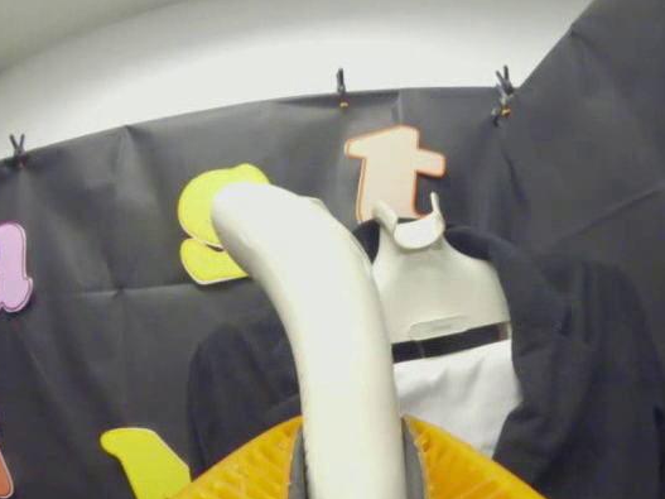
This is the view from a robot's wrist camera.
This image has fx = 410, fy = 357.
> Depth check: is the garment steamer at pixel (x=323, y=353) in front of the dark jacket at pixel (x=589, y=389) from the camera's point of view?
Yes
> Depth check: is the pale mannequin torso at pixel (x=432, y=281) in front of the white inner garment at pixel (x=470, y=394) from the camera's point of view?
No
> Depth check: is point (x=266, y=169) in front of point (x=196, y=442) from the camera's point of view?
No
> Depth check: is point (x=189, y=121) in front of point (x=463, y=311) from the camera's point of view?
No
